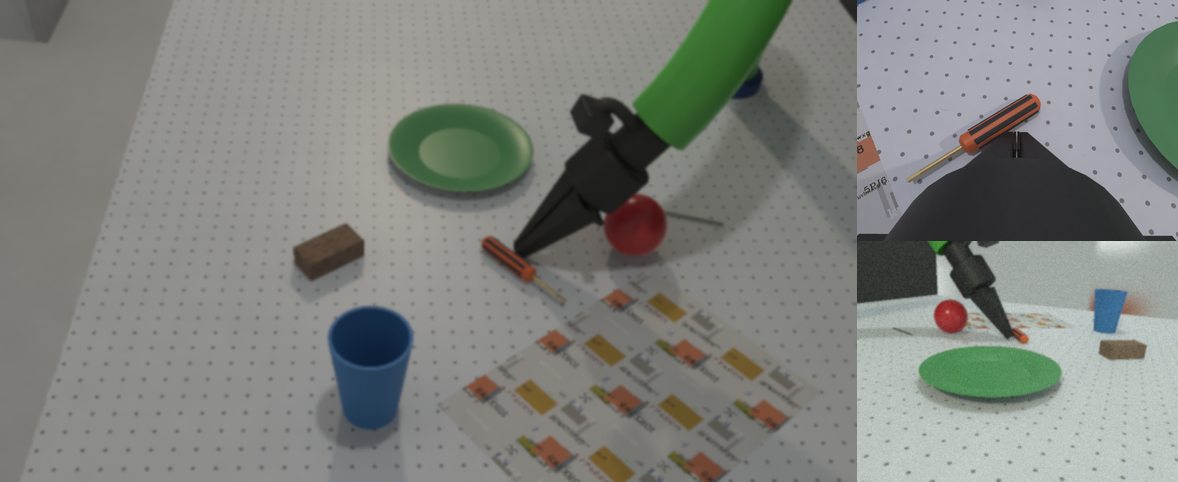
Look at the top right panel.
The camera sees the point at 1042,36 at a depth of 8.3 in.
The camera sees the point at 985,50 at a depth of 8.0 in.
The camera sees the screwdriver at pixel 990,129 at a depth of 6.2 in.
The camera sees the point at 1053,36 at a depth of 8.3 in.
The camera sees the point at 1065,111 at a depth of 7.1 in.
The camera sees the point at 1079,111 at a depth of 7.1 in.
